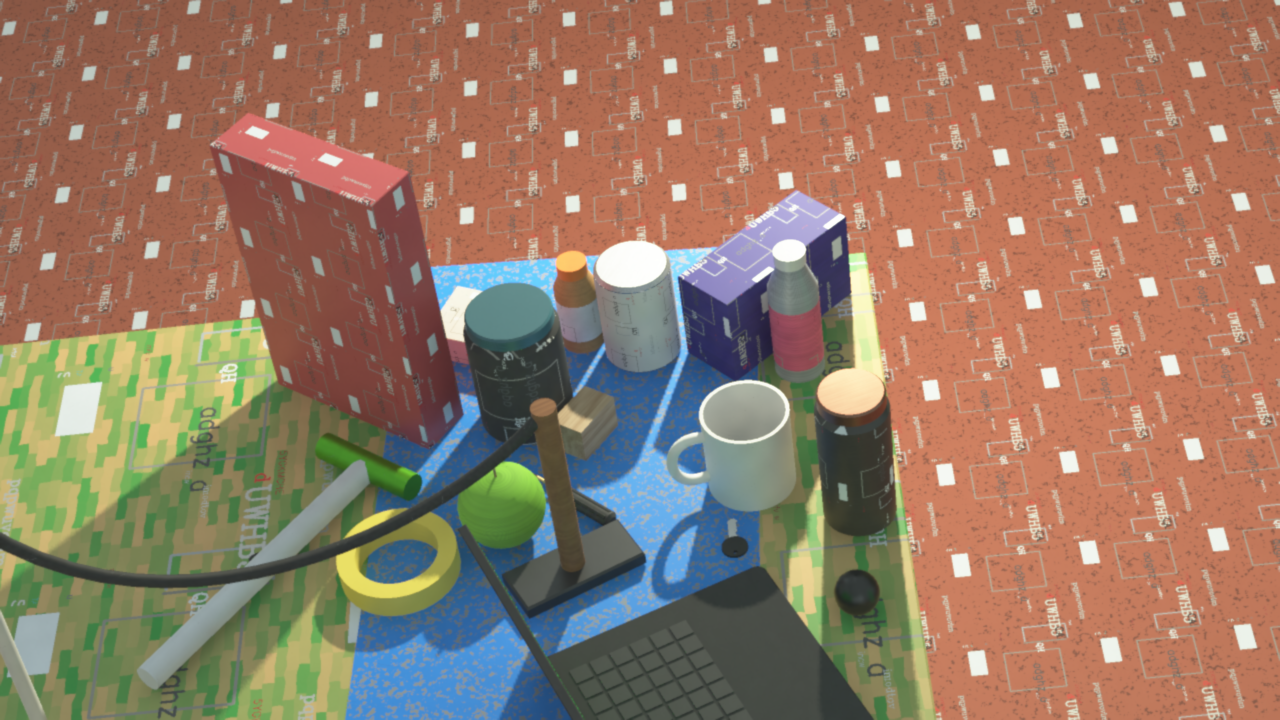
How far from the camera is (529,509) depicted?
7.323 feet

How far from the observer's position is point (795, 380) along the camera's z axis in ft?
7.83

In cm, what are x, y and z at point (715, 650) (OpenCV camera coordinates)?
(6.4, 24.7, 214.0)

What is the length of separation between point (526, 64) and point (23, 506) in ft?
5.93

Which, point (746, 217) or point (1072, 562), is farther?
point (746, 217)

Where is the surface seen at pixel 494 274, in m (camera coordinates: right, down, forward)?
(-0.148, -0.087, 2.555)

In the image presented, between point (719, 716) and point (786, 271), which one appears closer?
point (719, 716)

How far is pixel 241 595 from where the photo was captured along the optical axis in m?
2.24

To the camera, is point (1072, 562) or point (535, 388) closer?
point (535, 388)

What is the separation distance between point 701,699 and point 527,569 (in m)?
0.22

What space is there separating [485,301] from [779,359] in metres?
0.29

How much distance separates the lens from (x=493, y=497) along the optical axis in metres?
2.23

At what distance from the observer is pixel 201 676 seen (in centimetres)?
220.2

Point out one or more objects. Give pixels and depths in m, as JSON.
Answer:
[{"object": "bottle", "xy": [795, 315], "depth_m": 2.330}]

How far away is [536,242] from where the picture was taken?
12.157 feet

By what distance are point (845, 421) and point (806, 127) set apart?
174.8cm

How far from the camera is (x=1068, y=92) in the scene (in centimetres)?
382.3

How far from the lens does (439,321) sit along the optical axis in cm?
232.0
